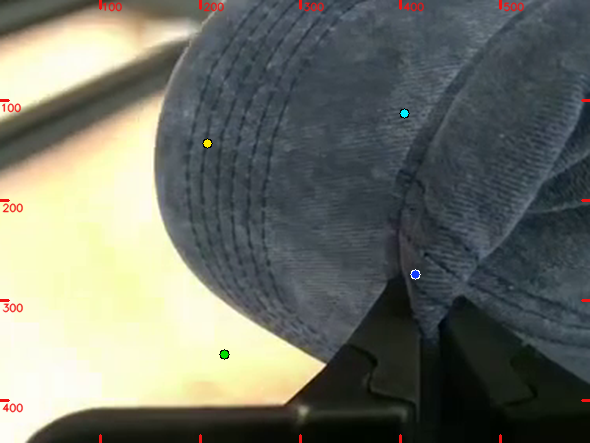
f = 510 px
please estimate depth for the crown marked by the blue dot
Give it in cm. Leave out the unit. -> 8.7
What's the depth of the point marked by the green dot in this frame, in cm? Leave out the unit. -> 31.8
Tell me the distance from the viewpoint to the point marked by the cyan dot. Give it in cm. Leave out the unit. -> 9.7
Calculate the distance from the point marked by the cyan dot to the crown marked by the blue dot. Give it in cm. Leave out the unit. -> 3.2
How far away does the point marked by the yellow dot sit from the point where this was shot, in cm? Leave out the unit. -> 11.7
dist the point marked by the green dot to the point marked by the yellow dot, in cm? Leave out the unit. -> 22.4
